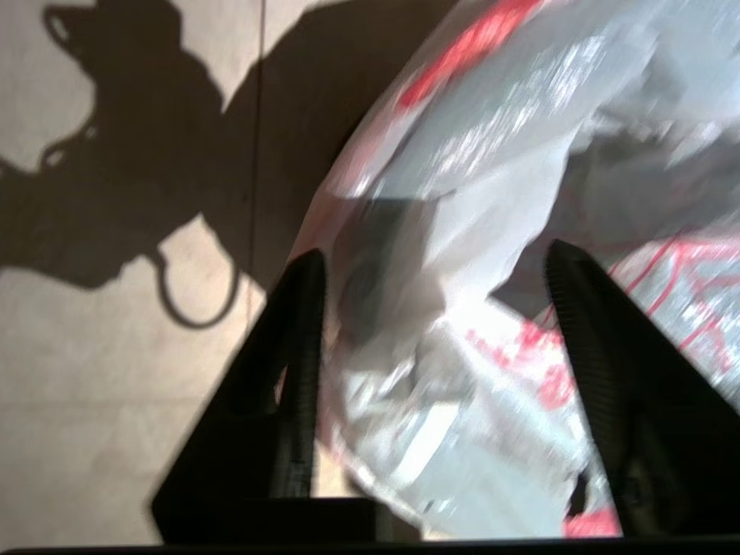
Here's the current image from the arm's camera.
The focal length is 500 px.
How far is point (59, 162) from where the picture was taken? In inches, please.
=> 15.3 inches
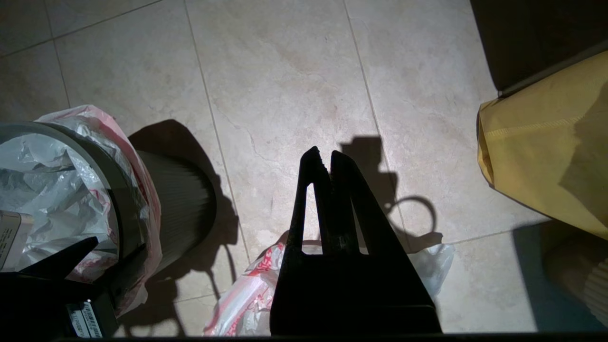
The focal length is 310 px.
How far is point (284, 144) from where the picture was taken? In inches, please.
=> 23.2 inches
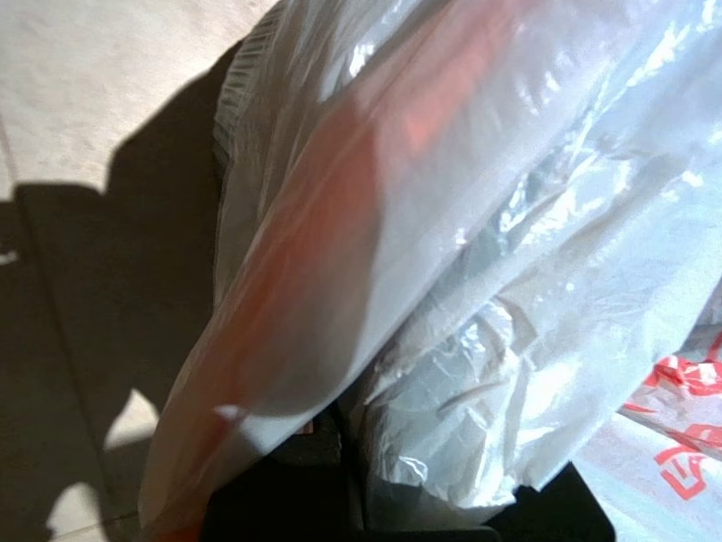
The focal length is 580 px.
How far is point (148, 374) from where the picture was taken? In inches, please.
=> 15.9 inches
